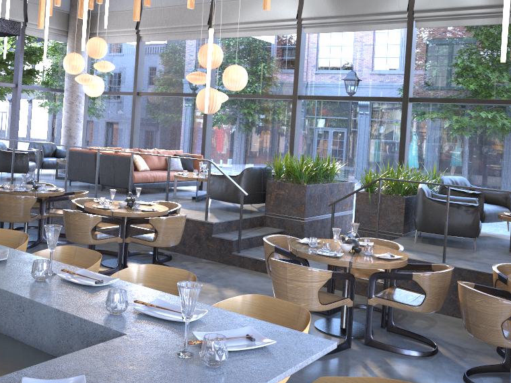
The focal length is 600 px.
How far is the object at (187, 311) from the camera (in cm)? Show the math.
Endpoints: (189, 281), (189, 358)
True size ≈ 24.7 cm
Apparent size = 358 - 281 = 77 px
Distance = focal length × true size / apparent size = 600 × 24.7 / 77 = 192.5 cm
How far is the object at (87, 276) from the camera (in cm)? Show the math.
Endpoints: (56, 273), (118, 279)
True size ≈ 28.6 cm
Apparent size = √((118 - 56)² + (279 - 273)²) = 62 px
Distance = focal length × true size / apparent size = 600 × 28.6 / 62 = 276.8 cm
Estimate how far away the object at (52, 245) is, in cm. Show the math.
Endpoints: (59, 224), (49, 275)
True size ≈ 24.4 cm
Apparent size = √((59 - 49)² + (275 - 224)²) = 52 px
Distance = focal length × true size / apparent size = 600 × 24.4 / 52 = 281.5 cm
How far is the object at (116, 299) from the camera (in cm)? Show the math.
Endpoints: (116, 287), (116, 314)
True size ≈ 10.4 cm
Apparent size = 314 - 287 = 27 px
Distance = focal length × true size / apparent size = 600 × 10.4 / 27 = 231.1 cm
